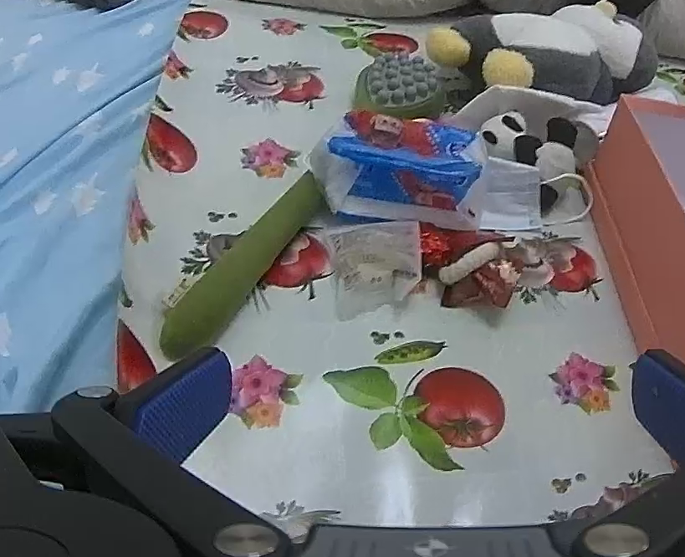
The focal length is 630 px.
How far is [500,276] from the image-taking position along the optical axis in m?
0.50

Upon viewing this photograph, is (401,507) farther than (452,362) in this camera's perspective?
No

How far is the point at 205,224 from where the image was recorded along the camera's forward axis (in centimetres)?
54.4

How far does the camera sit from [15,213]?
510 mm

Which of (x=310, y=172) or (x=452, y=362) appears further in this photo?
(x=310, y=172)

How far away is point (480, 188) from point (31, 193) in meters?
0.42

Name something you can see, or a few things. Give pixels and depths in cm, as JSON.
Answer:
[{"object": "bigger grey penguin plush", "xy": [561, 53], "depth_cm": 62.4}, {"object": "white face mask", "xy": [515, 199], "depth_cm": 58.9}, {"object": "small black-and-white panda plush toy", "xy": [532, 140], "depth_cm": 59.8}, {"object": "empty orange cardboard box", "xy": [628, 220], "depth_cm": 53.1}]

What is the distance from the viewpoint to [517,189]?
0.59 metres

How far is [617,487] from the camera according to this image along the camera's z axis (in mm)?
408

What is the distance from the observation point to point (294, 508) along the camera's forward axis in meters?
0.39

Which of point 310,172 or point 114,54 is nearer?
point 310,172

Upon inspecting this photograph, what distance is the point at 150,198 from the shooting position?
0.52 metres

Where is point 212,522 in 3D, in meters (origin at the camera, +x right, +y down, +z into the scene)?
(-0.016, 0.028, 0.068)

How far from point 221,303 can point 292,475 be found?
0.457ft

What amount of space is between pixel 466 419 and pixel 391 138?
0.26 metres

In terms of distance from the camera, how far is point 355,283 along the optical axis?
0.52 m

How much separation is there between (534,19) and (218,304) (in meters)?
0.49

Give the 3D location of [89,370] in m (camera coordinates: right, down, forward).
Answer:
(-0.184, 0.069, 0.425)
